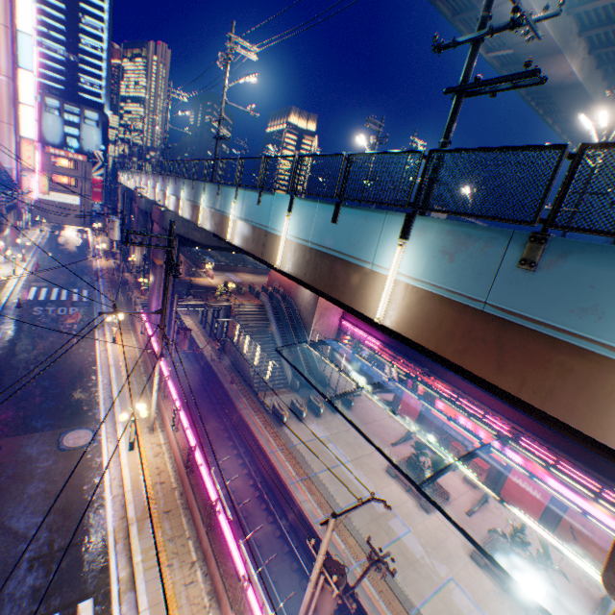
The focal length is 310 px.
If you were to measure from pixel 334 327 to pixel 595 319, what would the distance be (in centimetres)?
3503

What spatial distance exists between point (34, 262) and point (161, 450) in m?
33.3

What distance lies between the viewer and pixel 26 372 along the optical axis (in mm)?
17047

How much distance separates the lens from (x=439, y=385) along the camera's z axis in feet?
88.8

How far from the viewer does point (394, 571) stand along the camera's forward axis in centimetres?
1073

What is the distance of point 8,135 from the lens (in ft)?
111

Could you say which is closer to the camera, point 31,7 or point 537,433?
point 537,433

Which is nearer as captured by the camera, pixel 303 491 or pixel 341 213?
pixel 341 213

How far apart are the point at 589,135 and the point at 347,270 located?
32.1m

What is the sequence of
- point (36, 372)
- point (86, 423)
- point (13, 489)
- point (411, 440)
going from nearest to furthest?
1. point (13, 489)
2. point (86, 423)
3. point (36, 372)
4. point (411, 440)

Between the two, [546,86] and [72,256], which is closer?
[546,86]

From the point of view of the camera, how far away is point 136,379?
60.2ft

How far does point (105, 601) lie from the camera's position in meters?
8.77

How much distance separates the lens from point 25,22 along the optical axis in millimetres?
32688

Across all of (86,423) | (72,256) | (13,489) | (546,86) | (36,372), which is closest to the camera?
(13,489)

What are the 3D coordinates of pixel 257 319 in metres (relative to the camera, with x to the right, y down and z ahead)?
(-5.82, 1.39, 35.47)

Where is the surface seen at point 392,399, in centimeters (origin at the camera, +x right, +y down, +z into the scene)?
(893, 963, 3228)

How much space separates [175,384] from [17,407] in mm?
16539

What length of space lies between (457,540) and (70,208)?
74.9 metres

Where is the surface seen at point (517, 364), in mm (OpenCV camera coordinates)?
(3427, 933, 5020)

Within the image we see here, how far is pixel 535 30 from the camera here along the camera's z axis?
709cm

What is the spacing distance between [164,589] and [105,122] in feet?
334

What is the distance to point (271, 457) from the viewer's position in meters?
22.9
